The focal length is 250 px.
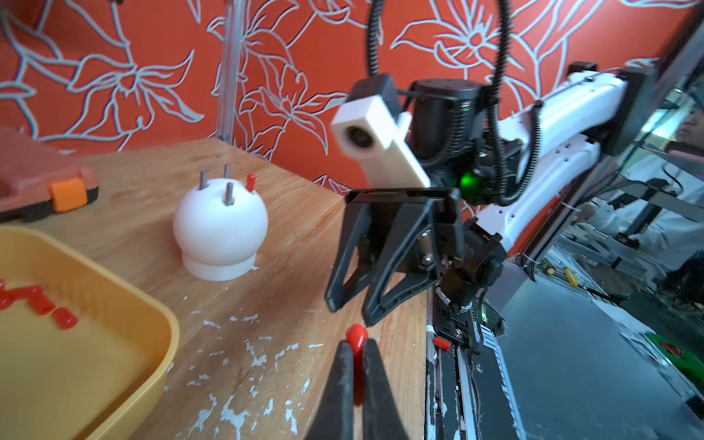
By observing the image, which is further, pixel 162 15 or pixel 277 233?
pixel 162 15

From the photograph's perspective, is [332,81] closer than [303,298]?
No

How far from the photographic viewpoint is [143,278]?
1.037 feet

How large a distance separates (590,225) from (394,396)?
4.356 feet

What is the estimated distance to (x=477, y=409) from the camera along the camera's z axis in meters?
0.32

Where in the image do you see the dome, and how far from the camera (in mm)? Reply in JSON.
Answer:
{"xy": [219, 224], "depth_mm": 310}

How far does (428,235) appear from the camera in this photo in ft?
0.63

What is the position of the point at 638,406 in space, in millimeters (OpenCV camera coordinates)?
(471, 304, 412)

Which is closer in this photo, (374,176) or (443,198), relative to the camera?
(443,198)

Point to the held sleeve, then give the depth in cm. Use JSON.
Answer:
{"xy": [356, 337], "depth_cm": 9.0}

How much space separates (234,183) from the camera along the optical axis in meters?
0.34

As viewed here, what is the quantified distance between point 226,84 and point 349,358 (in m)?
0.92

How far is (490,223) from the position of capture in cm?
40.5

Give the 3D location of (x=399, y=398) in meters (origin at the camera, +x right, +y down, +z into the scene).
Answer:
(0.052, 0.208, 0.296)

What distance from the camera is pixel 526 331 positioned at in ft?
1.58

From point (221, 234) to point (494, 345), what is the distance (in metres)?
0.46

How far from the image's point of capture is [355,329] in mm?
93

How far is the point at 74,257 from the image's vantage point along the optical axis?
243mm

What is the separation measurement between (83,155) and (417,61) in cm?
76.6
